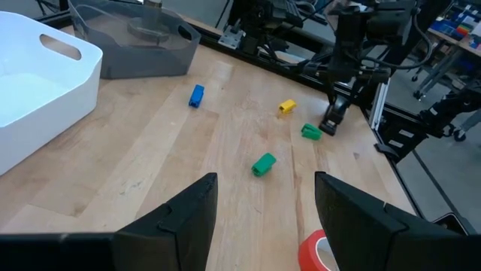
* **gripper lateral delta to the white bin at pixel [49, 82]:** 0.288 m left
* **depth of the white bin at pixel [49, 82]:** 0.345 m
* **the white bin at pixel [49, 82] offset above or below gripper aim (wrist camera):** 0.012 m up
